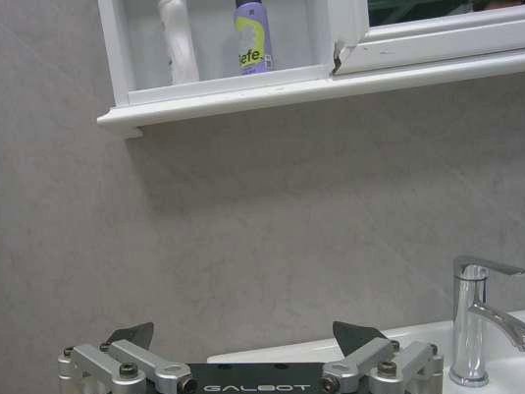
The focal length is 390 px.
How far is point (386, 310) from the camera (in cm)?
63.8
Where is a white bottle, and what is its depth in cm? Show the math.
Position in the image: (184, 46)
Endpoints: (167, 42), (192, 38)
Span in pixels = sqrt((192 - 167)^2 + (42 - 38)^2) = 25 px
Physical span ≈ 3.4 cm
Depth = focal length * physical span / span in pixels = 390 * 3.4 / 25 = 53.0 cm
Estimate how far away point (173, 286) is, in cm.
62.8
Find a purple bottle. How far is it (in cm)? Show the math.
Position in the image: (249, 17)
Endpoints: (239, 37), (268, 34)
Span in pixels = sqrt((268 - 239)^2 + (37 - 34)^2) = 29 px
Physical span ≈ 3.9 cm
Depth = focal length * physical span / span in pixels = 390 * 3.9 / 29 = 52.4 cm
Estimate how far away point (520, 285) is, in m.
0.636
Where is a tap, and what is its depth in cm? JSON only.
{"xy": [468, 370], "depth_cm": 57.2}
